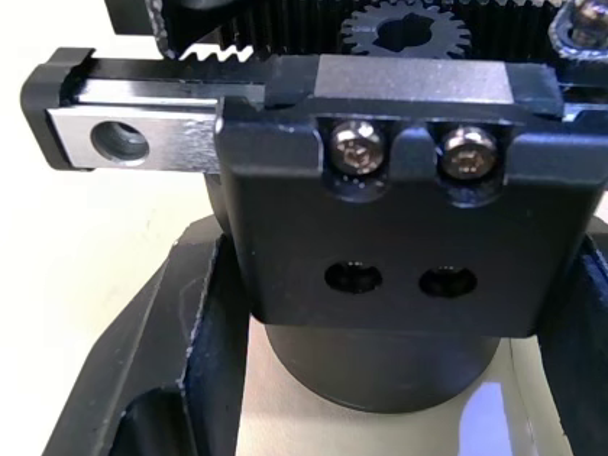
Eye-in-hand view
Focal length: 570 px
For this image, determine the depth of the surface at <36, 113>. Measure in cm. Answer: 6.5
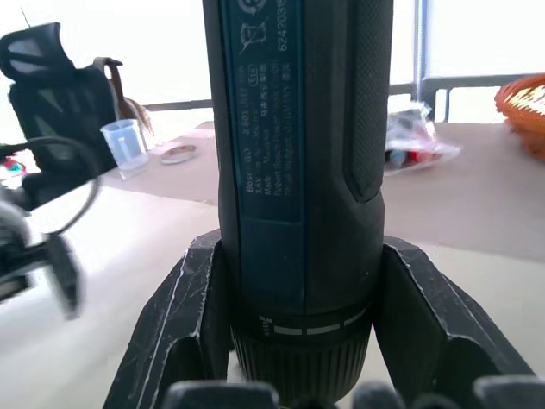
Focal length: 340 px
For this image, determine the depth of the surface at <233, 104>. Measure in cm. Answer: 6.2
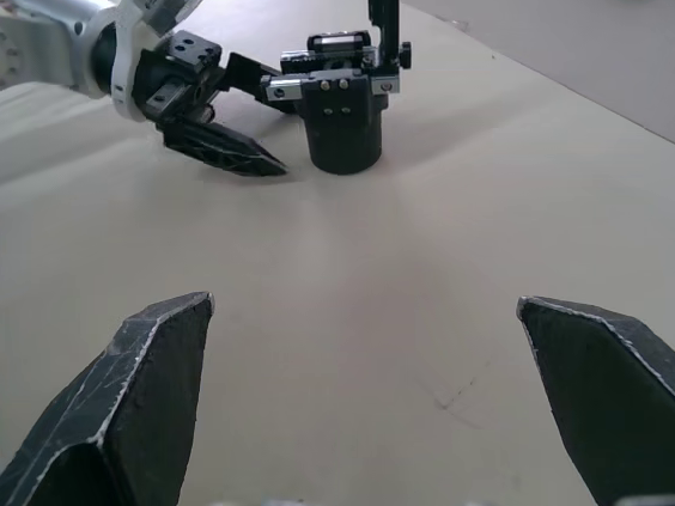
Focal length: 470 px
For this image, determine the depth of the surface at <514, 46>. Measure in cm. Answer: 39.9
